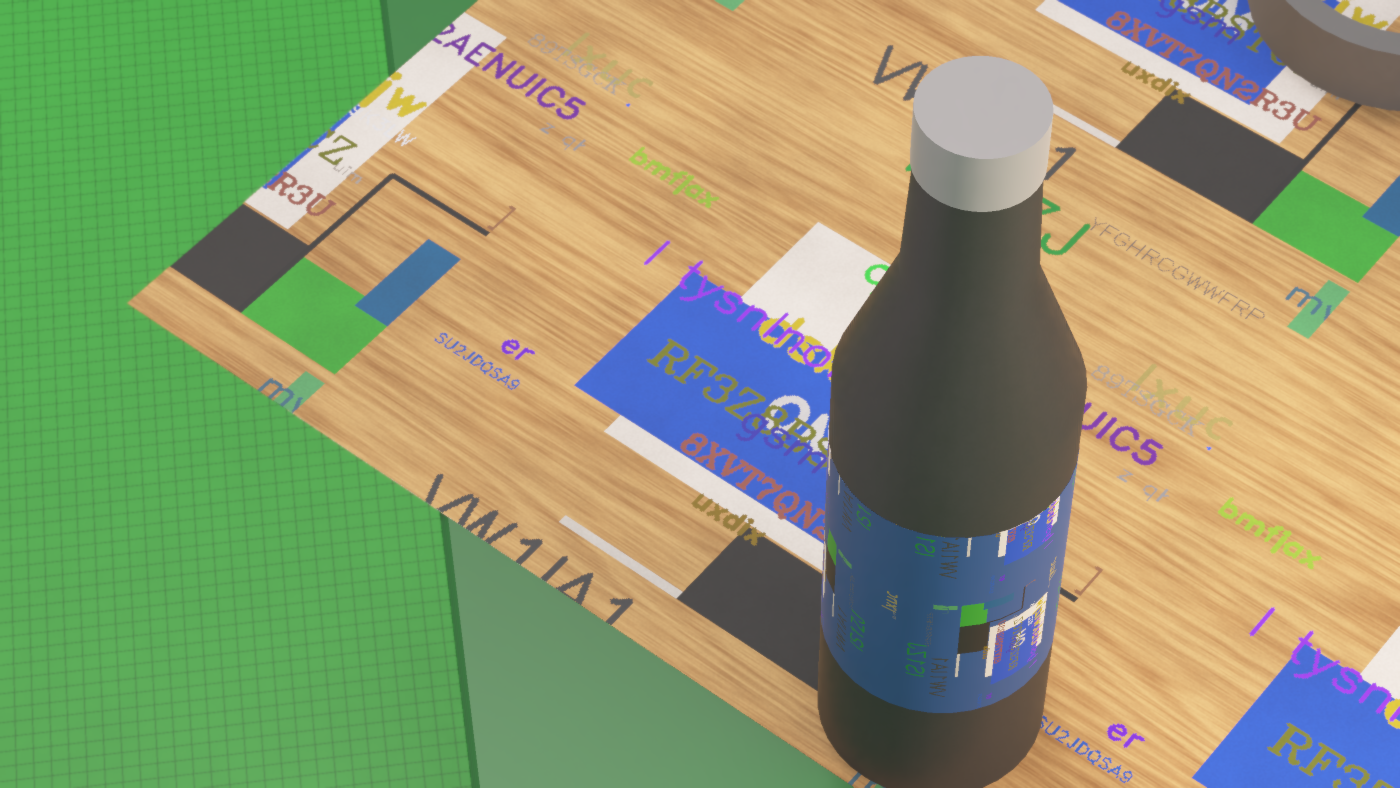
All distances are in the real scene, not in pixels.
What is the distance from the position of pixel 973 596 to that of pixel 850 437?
5.5cm

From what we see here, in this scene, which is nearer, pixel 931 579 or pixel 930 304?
pixel 930 304

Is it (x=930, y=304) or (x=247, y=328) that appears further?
(x=247, y=328)

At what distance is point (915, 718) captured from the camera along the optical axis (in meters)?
0.90

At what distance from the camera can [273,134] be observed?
1.88m

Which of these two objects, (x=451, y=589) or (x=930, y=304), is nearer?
(x=930, y=304)

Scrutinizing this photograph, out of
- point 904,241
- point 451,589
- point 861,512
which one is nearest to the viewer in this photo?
point 904,241

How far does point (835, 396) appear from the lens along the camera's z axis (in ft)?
2.72

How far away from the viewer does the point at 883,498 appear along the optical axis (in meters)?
0.83

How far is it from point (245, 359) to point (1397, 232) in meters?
0.34

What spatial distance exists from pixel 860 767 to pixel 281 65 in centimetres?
105.5

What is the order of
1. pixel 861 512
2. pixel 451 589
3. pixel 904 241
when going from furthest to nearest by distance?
pixel 451 589 → pixel 861 512 → pixel 904 241

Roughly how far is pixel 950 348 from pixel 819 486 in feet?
0.64

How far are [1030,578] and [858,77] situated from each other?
266mm

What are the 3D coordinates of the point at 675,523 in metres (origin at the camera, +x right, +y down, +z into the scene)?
(-0.007, 0.036, 0.978)

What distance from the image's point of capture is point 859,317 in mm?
825

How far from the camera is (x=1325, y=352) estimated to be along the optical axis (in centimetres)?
101.5

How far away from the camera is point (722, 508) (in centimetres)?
98.1

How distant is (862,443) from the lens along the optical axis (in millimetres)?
823

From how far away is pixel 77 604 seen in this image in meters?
1.69

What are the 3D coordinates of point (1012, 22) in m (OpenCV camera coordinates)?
(0.096, -0.114, 1.096)

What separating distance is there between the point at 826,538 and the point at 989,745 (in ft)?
0.25

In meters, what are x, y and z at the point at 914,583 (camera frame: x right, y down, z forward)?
(0.051, 0.045, 0.851)
